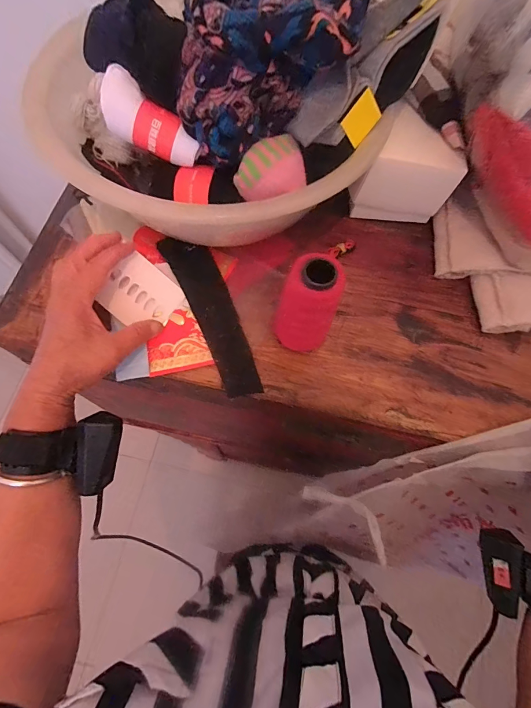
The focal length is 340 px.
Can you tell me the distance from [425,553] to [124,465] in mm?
986

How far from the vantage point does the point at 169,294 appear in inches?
13.77

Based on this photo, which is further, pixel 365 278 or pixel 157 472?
pixel 157 472

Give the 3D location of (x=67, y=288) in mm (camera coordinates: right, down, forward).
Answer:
(-171, -56, 297)

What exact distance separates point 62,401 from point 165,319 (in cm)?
11.8

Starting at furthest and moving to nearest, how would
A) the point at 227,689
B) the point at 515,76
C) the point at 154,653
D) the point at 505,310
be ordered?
1. the point at 505,310
2. the point at 515,76
3. the point at 154,653
4. the point at 227,689

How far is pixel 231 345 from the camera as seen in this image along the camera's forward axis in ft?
1.101

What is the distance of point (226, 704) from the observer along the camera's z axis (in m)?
0.202

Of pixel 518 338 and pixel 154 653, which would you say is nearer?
pixel 154 653

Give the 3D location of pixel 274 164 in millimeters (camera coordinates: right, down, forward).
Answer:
(7, -156, 283)

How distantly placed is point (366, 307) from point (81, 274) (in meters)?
0.278

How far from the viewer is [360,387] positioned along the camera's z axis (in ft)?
1.100

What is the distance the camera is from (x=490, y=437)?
1.022 feet

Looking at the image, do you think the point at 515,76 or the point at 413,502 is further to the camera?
the point at 413,502

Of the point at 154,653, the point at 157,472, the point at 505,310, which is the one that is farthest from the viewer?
the point at 157,472

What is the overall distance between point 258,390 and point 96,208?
0.277 metres

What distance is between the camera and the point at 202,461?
1.292m

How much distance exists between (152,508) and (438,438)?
1.150m

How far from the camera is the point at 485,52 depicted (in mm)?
291

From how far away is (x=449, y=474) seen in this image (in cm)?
33.5

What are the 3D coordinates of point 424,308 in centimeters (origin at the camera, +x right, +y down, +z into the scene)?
(16.9, -4.8, 36.6)

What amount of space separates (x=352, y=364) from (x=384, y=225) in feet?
0.599

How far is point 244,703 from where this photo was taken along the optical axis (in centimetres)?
20.4
